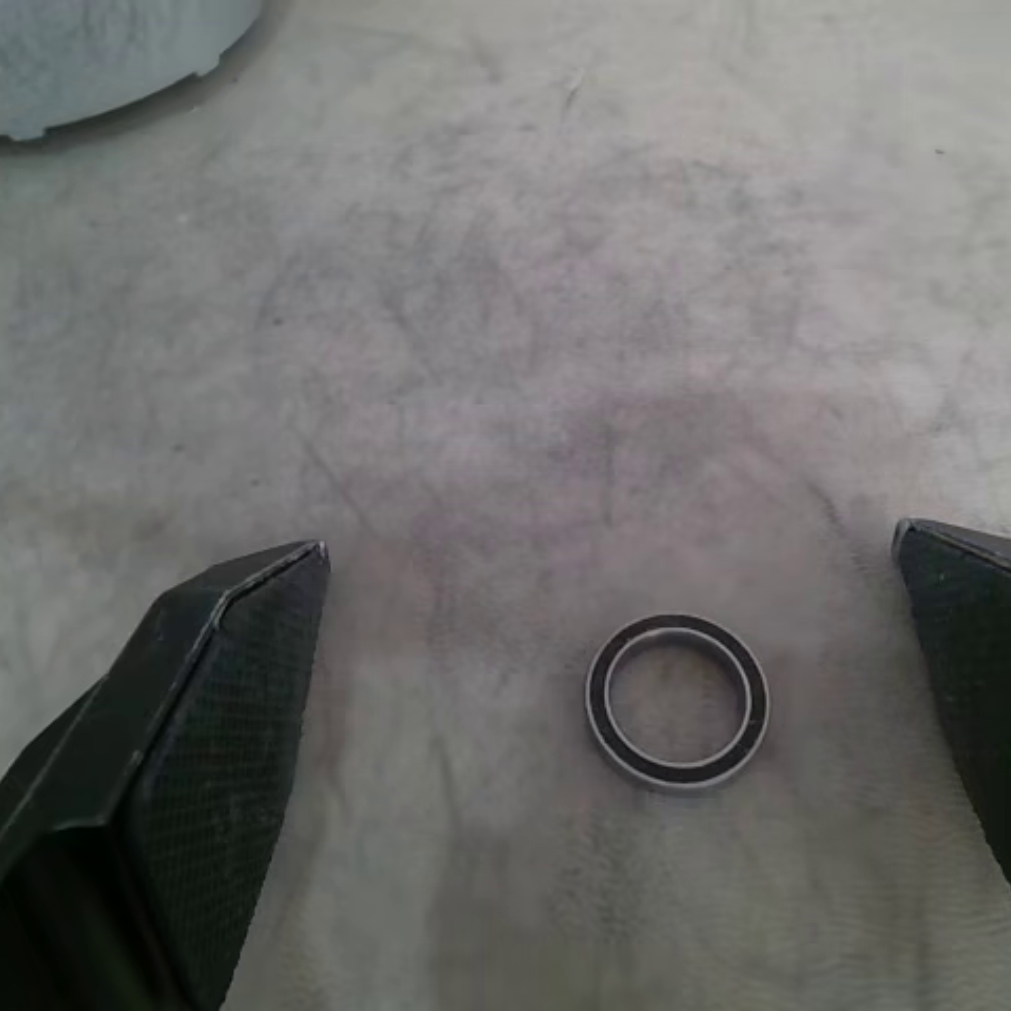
The real-world width of the round grey metal assembly at [704, 637] is close to 0.8 inches.
The z-distance from the camera to the round grey metal assembly at [704, 637] is 3.9 inches.
